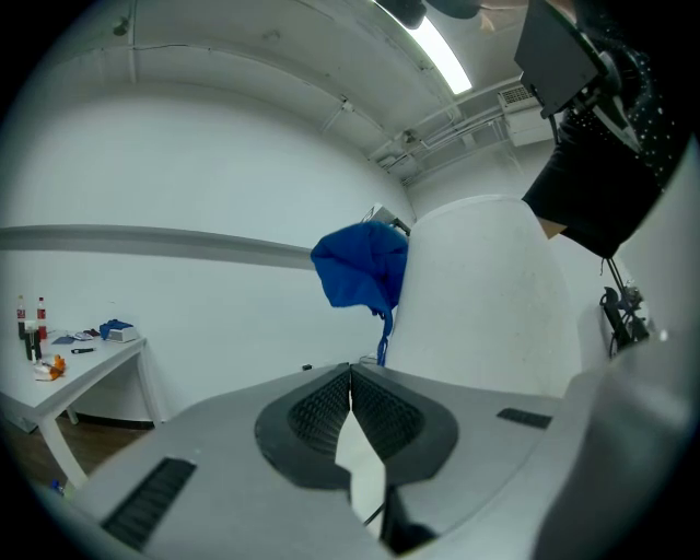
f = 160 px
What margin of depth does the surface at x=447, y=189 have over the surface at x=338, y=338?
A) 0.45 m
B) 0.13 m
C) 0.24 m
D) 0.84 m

A

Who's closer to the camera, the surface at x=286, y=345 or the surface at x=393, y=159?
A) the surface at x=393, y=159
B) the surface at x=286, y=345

B

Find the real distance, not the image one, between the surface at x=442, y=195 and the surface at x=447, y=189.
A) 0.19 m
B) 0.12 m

B

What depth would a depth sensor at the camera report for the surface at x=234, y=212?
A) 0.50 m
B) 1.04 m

B

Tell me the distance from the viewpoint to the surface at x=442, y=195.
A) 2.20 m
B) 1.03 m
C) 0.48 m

A

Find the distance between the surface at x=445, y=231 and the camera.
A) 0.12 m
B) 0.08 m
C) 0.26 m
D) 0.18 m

A

